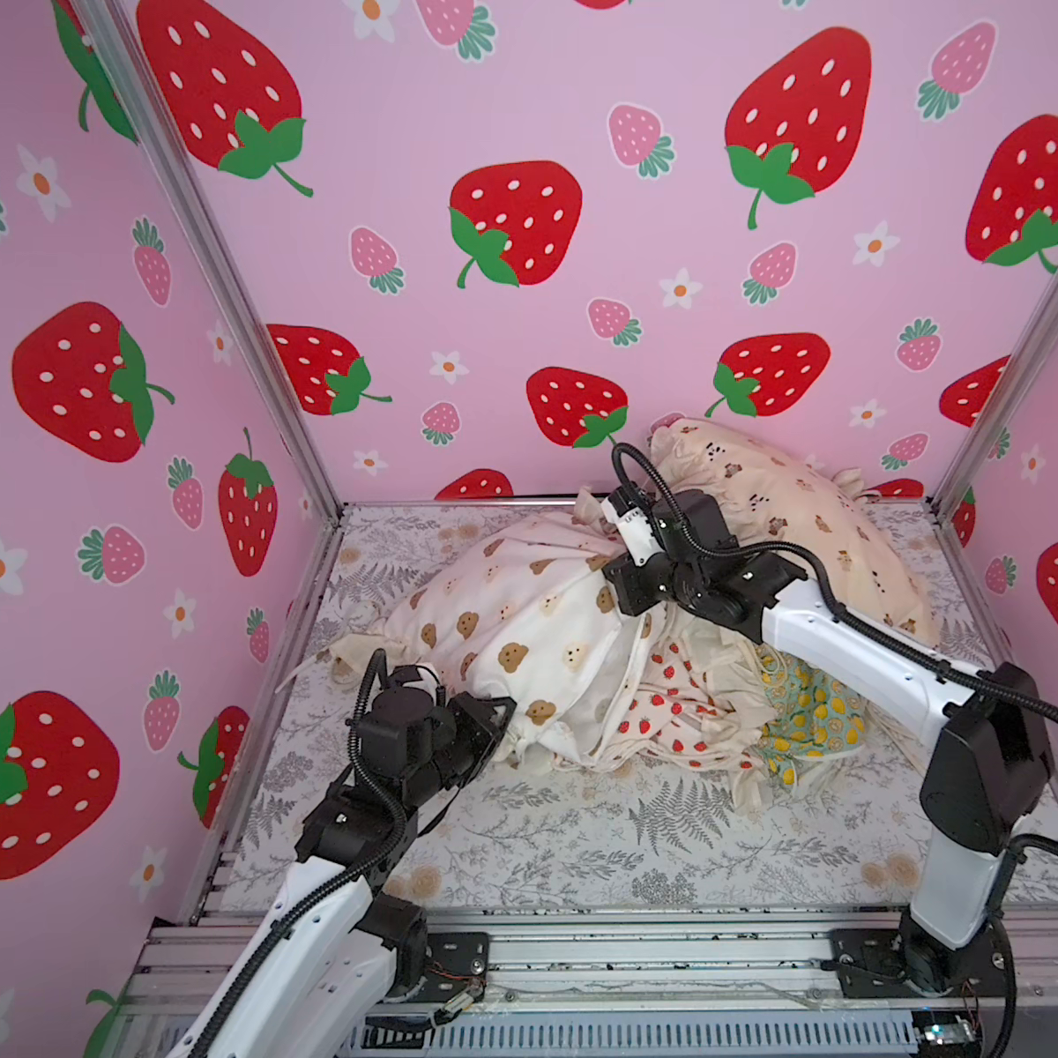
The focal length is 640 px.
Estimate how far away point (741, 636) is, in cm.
63.3
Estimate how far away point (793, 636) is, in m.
0.579
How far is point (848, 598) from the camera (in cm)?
88.2
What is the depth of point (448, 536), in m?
1.198
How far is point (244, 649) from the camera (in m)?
1.000
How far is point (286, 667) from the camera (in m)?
1.076
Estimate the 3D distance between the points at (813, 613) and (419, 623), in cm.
60.4
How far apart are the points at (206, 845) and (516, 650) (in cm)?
53.0
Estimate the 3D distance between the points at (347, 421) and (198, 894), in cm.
74.9
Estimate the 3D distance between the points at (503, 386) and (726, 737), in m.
0.671
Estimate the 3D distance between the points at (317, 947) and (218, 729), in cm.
55.0
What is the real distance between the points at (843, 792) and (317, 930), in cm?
68.1
